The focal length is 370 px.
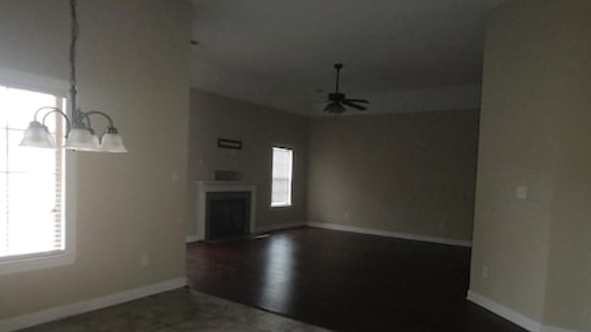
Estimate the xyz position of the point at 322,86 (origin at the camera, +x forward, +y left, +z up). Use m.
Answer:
(7.77, -0.56, 1.59)

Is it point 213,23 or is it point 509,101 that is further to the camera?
point 213,23

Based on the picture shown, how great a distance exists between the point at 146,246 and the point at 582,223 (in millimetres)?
4084

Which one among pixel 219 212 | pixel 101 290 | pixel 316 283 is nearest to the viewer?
pixel 101 290

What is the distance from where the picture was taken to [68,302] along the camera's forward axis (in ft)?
10.9

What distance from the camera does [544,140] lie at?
327 centimetres

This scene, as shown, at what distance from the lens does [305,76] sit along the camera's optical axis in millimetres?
7119

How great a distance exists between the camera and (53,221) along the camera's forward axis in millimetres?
3290

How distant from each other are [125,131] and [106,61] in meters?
0.64

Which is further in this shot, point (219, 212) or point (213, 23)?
point (219, 212)

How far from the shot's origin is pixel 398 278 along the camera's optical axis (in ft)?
16.3

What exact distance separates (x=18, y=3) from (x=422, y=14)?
12.3 feet

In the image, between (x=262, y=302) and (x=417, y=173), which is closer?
(x=262, y=302)

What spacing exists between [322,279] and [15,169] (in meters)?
3.41

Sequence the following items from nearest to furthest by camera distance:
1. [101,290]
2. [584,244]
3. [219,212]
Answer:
[584,244] → [101,290] → [219,212]

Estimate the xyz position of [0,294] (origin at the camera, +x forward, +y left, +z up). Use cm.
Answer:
(294, 229, -101)

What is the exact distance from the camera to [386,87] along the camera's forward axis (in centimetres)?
783

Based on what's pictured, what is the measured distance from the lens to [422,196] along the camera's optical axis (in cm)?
803

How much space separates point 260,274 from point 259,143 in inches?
166

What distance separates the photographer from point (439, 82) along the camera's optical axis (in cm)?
721

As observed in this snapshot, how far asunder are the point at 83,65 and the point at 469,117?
6764 millimetres

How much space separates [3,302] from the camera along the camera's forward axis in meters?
2.94

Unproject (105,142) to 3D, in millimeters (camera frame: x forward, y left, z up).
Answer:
(2481, 1217, 142)
